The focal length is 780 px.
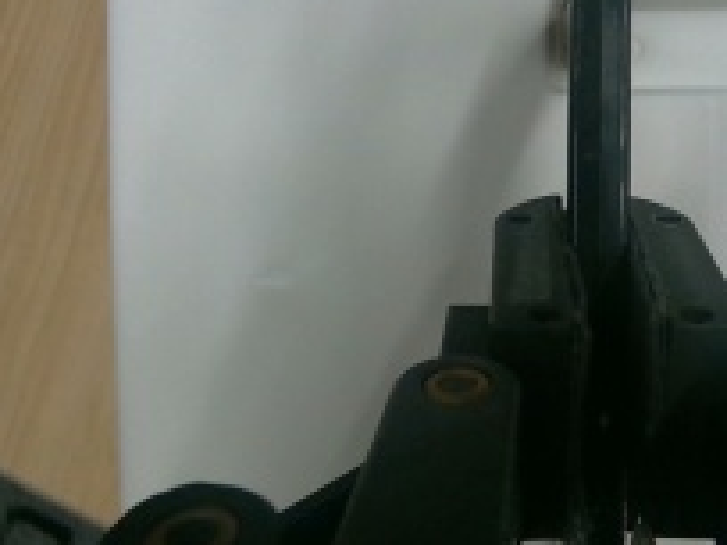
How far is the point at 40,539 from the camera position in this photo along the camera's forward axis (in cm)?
125.0

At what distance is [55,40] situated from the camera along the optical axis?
432 mm

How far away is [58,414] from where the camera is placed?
0.430 m

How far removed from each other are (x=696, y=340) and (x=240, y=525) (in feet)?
0.143

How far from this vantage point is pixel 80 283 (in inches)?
16.76

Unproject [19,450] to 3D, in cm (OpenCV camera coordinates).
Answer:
(-17.2, 9.0, 43.9)

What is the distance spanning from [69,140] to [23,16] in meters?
0.073

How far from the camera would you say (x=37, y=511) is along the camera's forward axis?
4.104 feet

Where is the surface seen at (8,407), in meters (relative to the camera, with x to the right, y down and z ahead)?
(-0.178, 0.069, 0.441)

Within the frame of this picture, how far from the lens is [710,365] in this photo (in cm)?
7.1

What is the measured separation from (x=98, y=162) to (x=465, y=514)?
0.397 m

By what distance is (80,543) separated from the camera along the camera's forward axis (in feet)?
4.028

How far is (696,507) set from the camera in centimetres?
7.3

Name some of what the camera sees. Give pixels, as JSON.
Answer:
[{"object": "lid", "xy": [329, 133]}, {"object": "thin upright handle", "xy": [600, 62]}]
